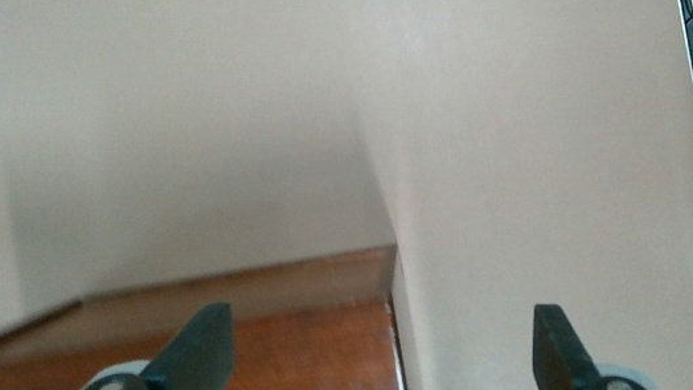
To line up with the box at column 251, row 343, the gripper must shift left.
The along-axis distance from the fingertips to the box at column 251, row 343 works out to 17 cm.
